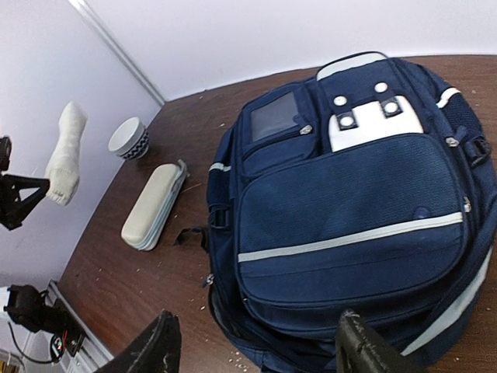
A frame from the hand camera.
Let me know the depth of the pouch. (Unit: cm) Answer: 45.9
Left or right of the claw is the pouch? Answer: left
